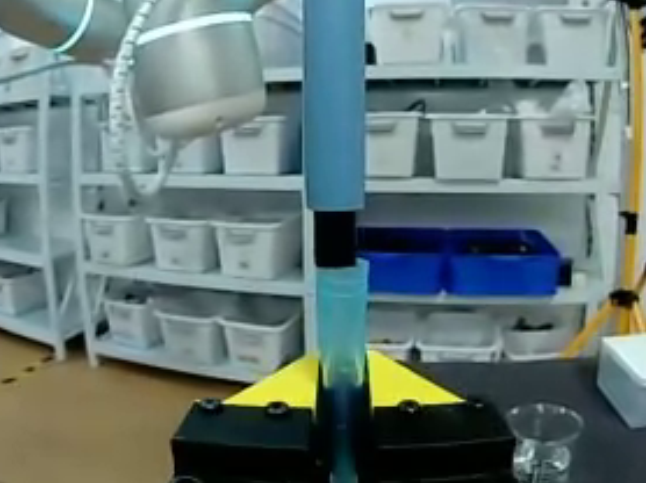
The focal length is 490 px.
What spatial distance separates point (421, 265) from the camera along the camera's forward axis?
174.0 centimetres

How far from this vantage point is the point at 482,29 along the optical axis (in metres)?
1.61

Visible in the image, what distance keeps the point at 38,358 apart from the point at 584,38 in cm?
293.1

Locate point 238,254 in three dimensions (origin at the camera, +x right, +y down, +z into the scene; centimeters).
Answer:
(-34.5, 5.5, 198.2)

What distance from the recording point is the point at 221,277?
2012mm

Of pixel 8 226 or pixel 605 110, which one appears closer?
pixel 605 110

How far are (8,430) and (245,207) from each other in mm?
1538

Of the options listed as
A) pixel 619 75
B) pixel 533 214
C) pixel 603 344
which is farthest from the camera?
pixel 533 214

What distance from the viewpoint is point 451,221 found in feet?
7.44

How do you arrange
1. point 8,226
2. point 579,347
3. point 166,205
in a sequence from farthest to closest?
point 8,226, point 166,205, point 579,347

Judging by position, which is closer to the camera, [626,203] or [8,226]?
[626,203]

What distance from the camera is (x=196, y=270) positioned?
6.749 ft

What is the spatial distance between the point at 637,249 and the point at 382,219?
128.0cm

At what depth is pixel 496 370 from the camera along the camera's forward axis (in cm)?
64.1

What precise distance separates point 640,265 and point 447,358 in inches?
44.34

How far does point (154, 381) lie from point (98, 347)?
370 mm

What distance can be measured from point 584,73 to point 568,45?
4.87 inches

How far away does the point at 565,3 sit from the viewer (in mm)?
1936

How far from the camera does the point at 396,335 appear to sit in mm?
2070

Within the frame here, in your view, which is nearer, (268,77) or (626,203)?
(626,203)

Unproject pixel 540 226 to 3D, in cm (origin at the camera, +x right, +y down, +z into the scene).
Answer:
(102.3, -5.2, 216.3)

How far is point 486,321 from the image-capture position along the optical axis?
6.569ft

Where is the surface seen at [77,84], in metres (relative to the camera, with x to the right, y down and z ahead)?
(-1.189, -0.714, 2.059)
